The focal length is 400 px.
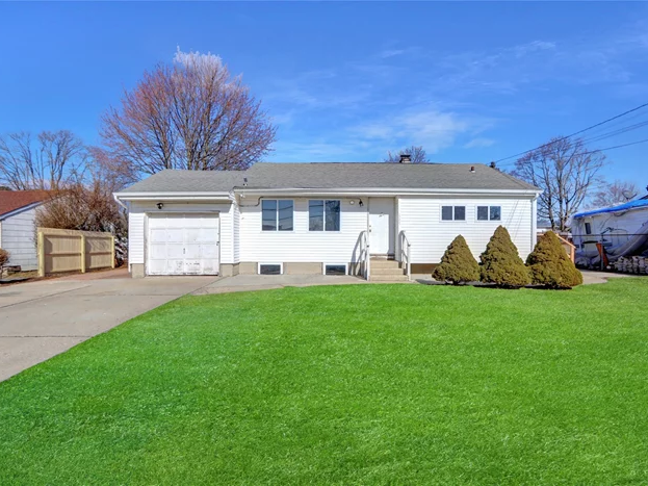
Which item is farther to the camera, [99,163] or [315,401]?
[99,163]

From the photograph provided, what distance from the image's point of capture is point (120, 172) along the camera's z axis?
75.8ft

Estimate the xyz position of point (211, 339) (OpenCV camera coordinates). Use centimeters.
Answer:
(-147, 126, 527)

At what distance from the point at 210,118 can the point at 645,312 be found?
23047mm

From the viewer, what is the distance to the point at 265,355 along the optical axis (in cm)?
460

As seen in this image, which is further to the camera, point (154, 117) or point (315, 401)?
point (154, 117)

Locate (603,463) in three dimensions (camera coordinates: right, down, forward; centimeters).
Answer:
(171, 135, 241)

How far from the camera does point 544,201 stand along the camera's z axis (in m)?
35.3

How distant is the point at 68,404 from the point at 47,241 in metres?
13.5

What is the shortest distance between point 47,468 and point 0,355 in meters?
3.25

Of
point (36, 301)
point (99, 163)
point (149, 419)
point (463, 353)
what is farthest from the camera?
point (99, 163)

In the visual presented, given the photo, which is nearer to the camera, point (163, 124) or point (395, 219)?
point (395, 219)

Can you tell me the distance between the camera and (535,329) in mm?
5533

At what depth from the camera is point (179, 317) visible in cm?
661

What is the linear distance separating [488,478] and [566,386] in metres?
1.77

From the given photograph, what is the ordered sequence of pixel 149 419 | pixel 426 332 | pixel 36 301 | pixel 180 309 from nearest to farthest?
pixel 149 419 < pixel 426 332 < pixel 180 309 < pixel 36 301

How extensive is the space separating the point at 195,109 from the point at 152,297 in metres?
17.9

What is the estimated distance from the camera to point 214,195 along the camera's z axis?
12.6m

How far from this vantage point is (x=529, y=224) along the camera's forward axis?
43.5ft

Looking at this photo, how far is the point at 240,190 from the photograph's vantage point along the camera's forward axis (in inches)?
513

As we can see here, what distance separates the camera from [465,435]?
110 inches

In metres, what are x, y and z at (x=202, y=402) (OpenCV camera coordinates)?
(-1.03, 1.35, 3.42)

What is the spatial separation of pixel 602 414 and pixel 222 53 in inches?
978
